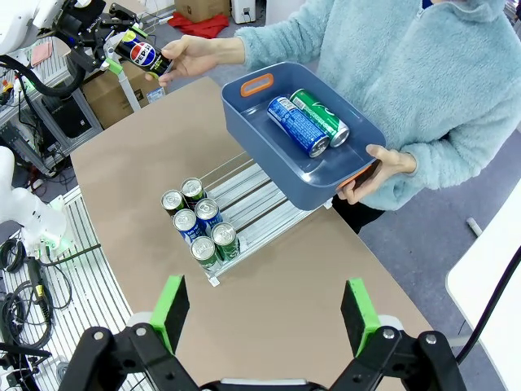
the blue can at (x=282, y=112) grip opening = 48mm
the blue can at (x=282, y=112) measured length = 140mm
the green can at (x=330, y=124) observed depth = 524mm
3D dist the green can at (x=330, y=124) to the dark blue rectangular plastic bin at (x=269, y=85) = 160mm
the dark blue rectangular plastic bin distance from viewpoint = 581mm
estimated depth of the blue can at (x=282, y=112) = 540mm
